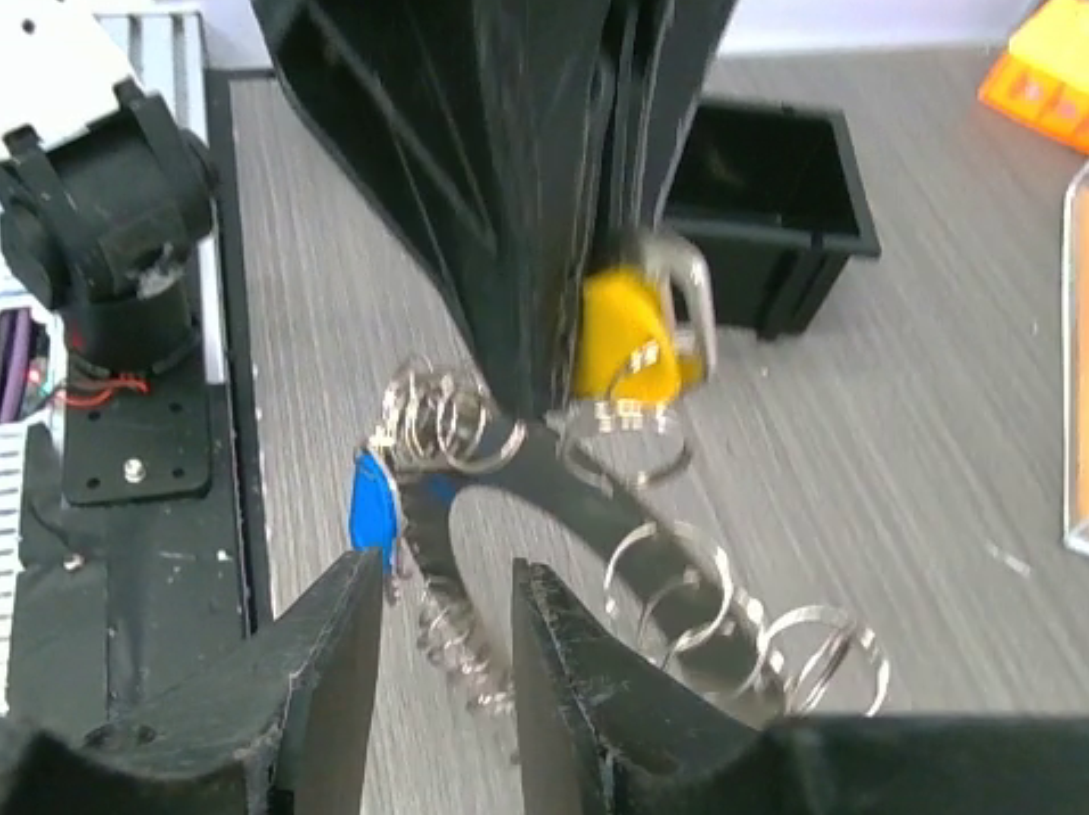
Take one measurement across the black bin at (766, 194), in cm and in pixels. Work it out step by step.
Actual size ≈ 13.9 cm
Edges: (736, 100), (799, 331)
Size in pixels = √((799 - 736)² + (331 - 100)²) = 239 px
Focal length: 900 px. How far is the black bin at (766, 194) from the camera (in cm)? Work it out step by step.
Distance from the camera = focal length · actual size / size in pixels = 900 · 13.9 / 239 = 52.3 cm
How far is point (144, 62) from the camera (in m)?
0.616
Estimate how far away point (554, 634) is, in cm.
10.6
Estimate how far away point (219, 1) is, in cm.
64.3
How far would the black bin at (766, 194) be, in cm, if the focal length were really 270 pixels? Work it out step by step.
Distance from the camera = focal length · actual size / size in pixels = 270 · 13.9 / 239 = 15.7 cm
